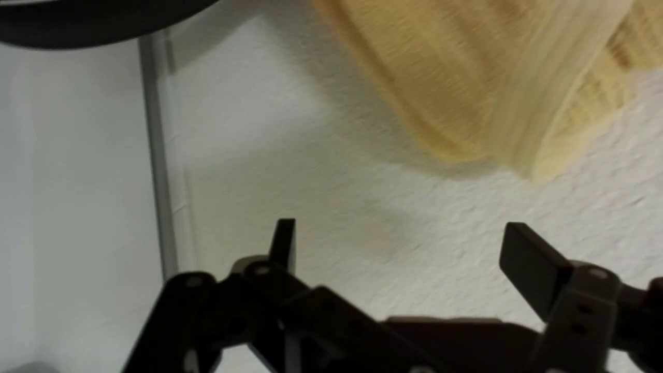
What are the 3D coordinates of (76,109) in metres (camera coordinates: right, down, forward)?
(-0.545, -0.169, 0.816)

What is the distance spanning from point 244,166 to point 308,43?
0.168 meters

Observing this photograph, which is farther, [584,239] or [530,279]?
[584,239]

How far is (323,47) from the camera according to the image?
16.17 inches

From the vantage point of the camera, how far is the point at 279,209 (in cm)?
43.9

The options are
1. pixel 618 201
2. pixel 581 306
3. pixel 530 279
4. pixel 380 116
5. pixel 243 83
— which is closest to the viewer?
pixel 581 306

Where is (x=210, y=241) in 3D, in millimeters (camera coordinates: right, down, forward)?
(-165, 73, 521)

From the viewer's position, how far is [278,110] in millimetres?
448

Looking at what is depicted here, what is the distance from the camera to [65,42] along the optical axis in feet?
1.341

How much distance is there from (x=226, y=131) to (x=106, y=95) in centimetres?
38.4

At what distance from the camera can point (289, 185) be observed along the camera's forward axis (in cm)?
43.1

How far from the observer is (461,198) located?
0.312 m

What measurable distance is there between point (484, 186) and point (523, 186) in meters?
0.028

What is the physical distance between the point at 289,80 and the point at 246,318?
0.366 meters

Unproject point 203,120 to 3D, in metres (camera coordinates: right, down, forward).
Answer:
(-0.181, -0.096, 0.541)

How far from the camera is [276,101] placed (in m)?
0.451

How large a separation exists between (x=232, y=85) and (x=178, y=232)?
0.771 feet

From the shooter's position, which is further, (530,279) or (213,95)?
(213,95)

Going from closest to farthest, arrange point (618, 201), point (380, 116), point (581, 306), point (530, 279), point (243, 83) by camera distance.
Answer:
point (581, 306) < point (530, 279) < point (618, 201) < point (380, 116) < point (243, 83)

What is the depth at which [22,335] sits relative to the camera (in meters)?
0.922

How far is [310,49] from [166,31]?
31.9 centimetres

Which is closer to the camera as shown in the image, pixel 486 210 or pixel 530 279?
pixel 530 279

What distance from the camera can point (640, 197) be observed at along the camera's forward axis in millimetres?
245
